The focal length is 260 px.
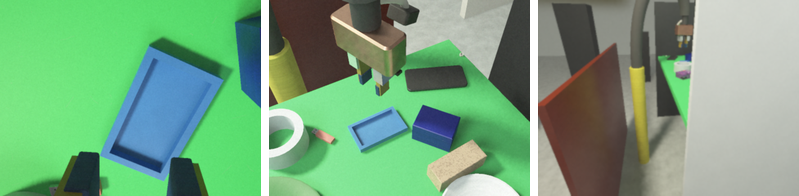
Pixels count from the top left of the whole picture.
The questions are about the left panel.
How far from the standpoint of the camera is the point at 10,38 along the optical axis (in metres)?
0.218

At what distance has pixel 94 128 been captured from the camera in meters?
0.241

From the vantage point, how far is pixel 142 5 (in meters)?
0.203

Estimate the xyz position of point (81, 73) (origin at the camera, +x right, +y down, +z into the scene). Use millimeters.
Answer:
(-41, -21, 224)

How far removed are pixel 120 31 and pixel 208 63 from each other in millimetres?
75

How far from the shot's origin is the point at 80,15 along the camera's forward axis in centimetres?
20.9

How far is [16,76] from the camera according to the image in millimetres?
229

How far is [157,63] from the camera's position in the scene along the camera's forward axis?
0.703 ft

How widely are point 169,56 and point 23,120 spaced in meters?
0.143

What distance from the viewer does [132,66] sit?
0.219 metres

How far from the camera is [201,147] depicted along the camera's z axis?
24.1 centimetres

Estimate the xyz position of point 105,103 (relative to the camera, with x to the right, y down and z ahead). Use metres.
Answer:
(-0.022, 0.005, 0.232)

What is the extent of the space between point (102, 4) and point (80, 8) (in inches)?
0.70
